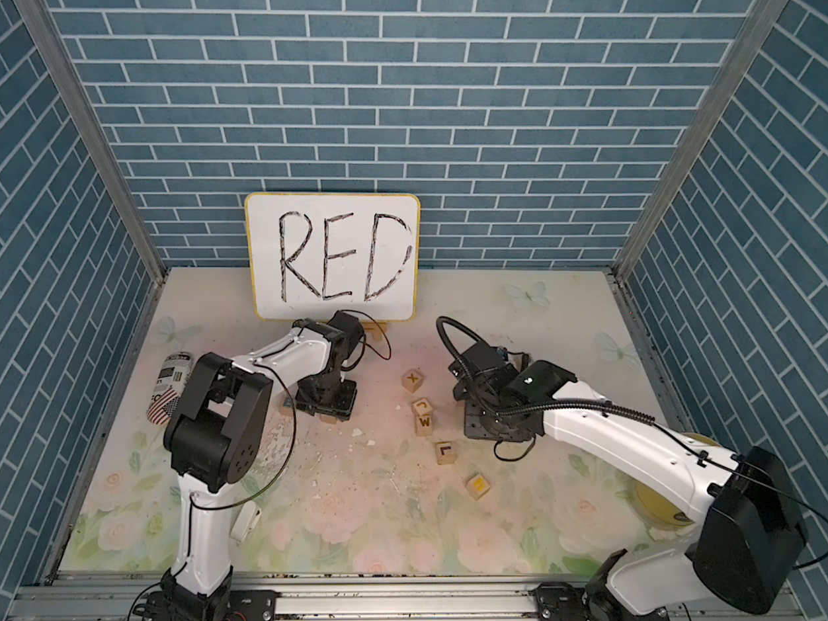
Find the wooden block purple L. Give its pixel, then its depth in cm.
(446, 452), 90.2 cm
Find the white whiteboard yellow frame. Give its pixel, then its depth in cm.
(315, 257), 101.1 cm
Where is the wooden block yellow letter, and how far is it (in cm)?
(478, 485), 86.0 cm
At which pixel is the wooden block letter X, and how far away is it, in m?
(411, 380), 0.998 m
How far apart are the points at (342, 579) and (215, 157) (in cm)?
85.2
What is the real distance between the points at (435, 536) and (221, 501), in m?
0.41
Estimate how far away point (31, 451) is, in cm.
80.1
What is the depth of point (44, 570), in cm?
83.9
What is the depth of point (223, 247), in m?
1.22
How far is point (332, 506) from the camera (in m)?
0.87
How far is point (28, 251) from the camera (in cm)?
80.2
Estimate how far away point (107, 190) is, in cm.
104.7
